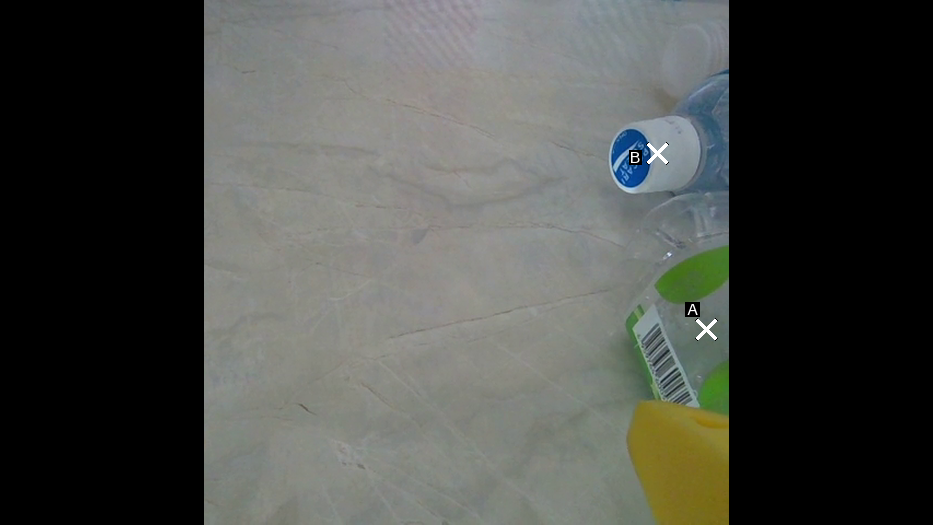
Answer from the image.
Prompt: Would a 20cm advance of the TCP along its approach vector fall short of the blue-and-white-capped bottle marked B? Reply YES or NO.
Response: NO

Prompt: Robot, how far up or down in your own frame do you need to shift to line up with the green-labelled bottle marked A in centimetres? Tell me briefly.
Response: A correction of 0.3cm up.

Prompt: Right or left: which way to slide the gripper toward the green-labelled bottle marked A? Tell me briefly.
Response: Should be right.

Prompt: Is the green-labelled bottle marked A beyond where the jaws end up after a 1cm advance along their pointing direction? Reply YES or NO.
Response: YES

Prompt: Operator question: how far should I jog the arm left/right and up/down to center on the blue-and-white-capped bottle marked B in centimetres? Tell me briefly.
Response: 9.8cm right and 3.7cm up, roughly.

